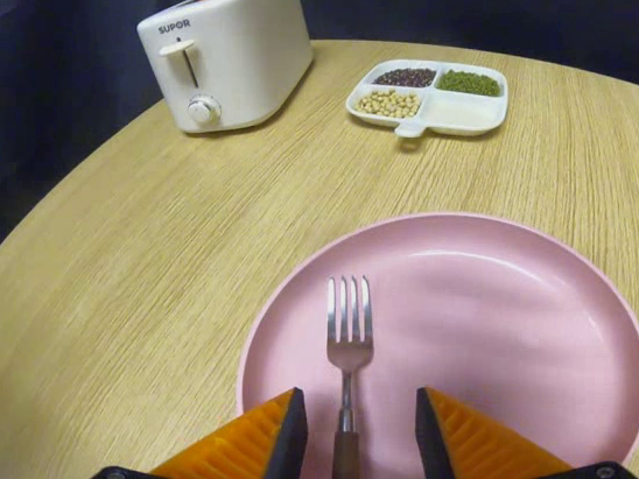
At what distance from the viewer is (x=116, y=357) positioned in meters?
0.22

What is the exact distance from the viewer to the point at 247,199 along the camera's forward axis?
0.979 ft

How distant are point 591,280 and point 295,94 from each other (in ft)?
1.24

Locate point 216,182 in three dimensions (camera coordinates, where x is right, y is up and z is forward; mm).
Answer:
(-91, 57, 324)

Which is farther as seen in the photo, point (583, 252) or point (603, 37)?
point (603, 37)

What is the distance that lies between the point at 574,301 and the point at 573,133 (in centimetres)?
21.7

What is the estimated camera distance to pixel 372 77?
391 mm

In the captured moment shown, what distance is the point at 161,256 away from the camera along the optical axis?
273 mm

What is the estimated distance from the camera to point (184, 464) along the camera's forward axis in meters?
0.09

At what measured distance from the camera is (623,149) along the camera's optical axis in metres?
0.26

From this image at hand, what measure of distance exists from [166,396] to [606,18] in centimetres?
71.7

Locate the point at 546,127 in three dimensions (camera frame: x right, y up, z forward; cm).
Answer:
(21.0, 12.3, 30.0)

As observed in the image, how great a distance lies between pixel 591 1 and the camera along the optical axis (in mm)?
339

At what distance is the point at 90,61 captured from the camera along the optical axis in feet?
2.08

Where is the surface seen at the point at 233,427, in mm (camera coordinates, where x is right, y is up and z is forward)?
(-30, -71, 111)

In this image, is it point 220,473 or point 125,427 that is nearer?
point 220,473

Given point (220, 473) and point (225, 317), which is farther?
point (225, 317)

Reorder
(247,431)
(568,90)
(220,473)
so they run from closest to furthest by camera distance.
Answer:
(220,473), (247,431), (568,90)

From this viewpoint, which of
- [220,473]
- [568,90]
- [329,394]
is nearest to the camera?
[220,473]

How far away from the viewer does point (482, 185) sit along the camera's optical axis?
0.860ft

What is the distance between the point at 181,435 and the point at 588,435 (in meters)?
0.21

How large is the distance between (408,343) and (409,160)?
0.18 metres

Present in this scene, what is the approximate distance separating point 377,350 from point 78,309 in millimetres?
228
